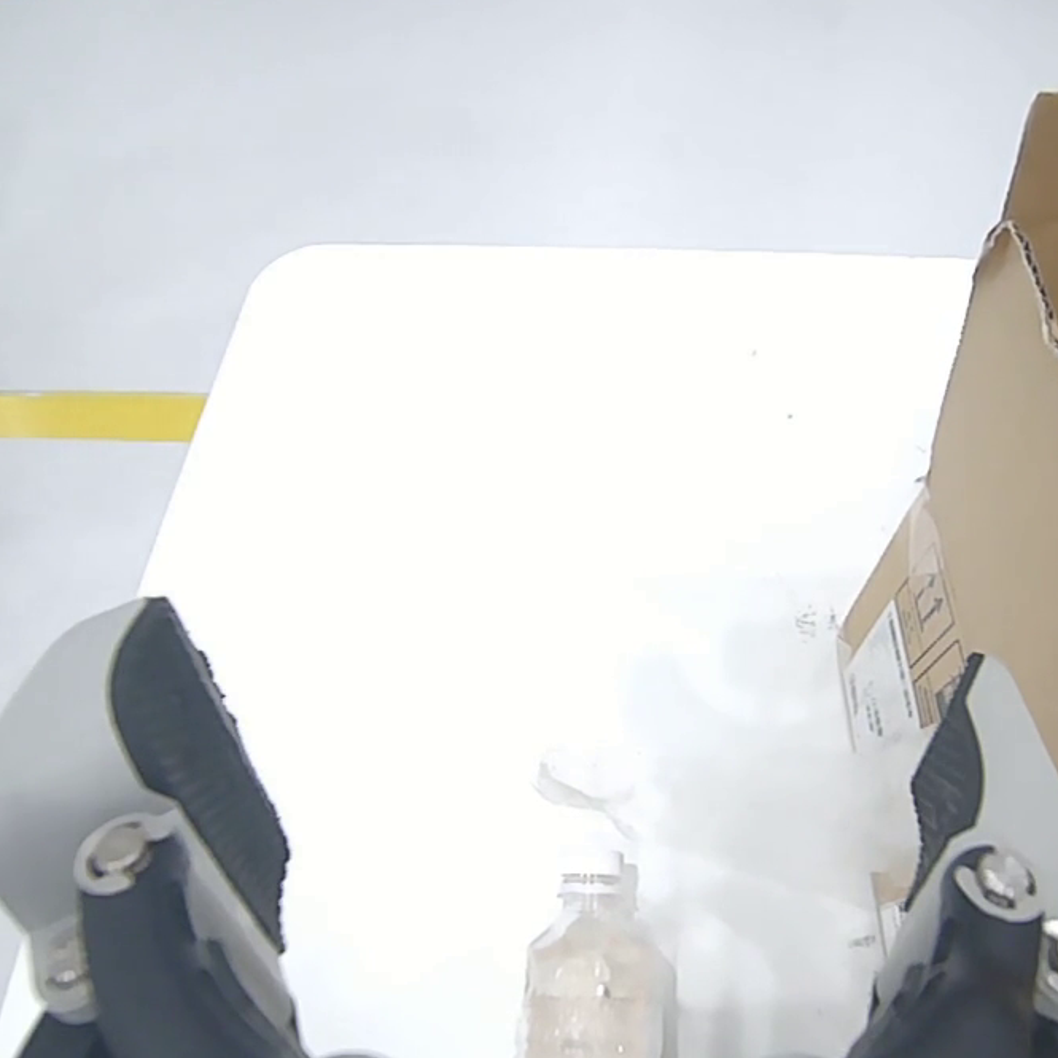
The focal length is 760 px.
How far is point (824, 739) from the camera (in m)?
0.398
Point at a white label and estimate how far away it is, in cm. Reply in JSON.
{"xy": [872, 718], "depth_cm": 35.9}
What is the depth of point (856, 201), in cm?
138.8
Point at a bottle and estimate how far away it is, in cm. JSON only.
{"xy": [597, 980], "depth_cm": 32.8}
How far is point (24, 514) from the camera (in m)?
1.214
